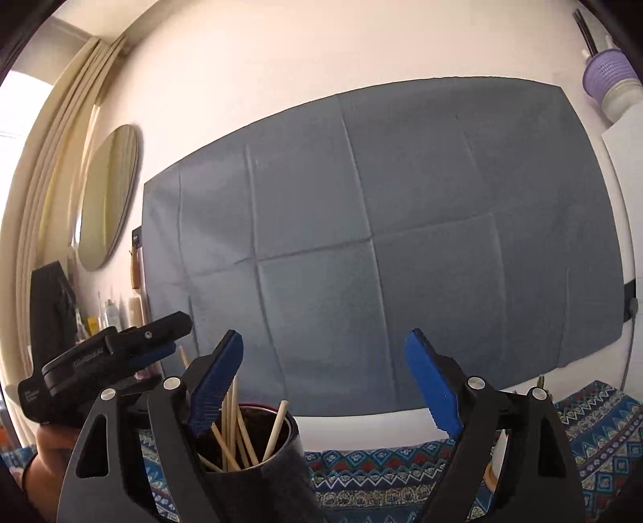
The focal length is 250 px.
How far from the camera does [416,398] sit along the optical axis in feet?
1.165

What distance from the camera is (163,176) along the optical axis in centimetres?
53.3

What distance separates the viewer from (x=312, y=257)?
40.9 cm

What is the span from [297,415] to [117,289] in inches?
26.48

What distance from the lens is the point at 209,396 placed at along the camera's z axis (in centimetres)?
7.9

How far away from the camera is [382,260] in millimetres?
377

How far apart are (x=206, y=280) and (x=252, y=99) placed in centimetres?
42.5

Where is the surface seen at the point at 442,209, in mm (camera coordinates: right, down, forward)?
(195, -93, 352)

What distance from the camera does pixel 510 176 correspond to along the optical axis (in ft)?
1.033

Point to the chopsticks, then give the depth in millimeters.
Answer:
(233,419), 173 millimeters

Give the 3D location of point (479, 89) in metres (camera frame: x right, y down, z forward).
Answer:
(0.324, -0.363, 0.322)

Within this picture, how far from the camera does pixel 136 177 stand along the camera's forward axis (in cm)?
57.9

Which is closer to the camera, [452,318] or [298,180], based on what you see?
[452,318]

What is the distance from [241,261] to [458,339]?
0.405 meters

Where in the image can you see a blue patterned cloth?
(382, 466)

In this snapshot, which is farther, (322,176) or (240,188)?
(240,188)

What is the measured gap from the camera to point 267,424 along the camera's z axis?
18.0 cm

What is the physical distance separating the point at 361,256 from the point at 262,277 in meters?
0.179

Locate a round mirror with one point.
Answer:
(108,197)

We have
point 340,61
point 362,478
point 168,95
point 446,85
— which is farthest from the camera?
point 168,95
